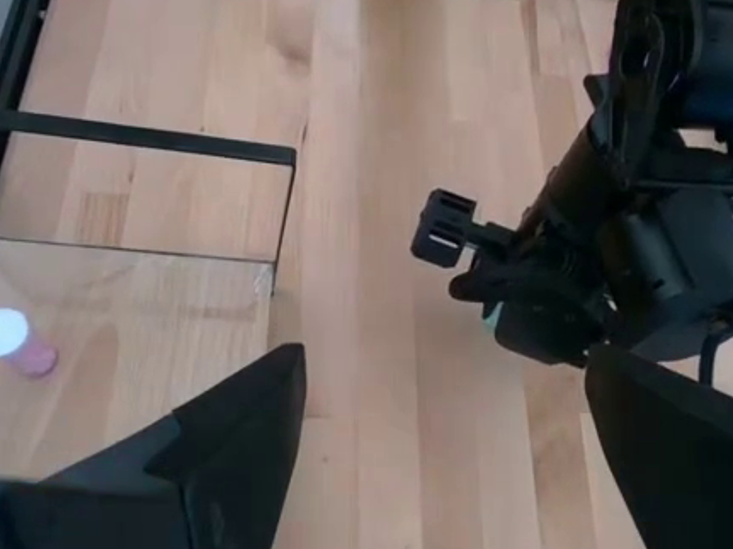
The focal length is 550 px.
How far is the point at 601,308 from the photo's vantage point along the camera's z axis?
0.313m

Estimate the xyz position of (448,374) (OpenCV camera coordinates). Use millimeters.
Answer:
(67, 82, 448)

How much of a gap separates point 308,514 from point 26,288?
9.50 inches

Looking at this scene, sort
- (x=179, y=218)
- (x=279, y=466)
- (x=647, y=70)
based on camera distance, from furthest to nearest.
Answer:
(x=179, y=218) > (x=647, y=70) > (x=279, y=466)

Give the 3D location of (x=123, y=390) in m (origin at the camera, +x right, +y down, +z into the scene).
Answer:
(-0.153, 0.073, 0.353)

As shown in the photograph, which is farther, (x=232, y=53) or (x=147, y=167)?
(x=232, y=53)

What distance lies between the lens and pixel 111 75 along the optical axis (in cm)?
49.3

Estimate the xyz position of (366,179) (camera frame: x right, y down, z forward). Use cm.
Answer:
(0.1, -8.6, 50.4)

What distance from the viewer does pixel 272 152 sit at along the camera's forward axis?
283 millimetres

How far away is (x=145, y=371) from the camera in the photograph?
0.360 m

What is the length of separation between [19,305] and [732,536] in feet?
1.302

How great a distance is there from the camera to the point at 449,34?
0.594 m

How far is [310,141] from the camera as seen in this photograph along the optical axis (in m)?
0.507

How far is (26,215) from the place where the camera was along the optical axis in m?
0.431

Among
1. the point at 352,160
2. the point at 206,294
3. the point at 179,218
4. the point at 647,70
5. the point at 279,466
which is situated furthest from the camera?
the point at 352,160

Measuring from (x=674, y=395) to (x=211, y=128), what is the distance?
472 mm

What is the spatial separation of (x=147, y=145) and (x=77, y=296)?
0.151m

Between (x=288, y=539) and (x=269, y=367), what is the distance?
13.00 inches

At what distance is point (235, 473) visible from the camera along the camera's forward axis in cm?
7.6

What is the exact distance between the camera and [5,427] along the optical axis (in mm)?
332

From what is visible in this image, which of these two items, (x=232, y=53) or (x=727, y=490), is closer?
(x=727, y=490)

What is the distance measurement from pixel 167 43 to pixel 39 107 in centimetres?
12.5

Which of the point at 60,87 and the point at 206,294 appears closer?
the point at 206,294
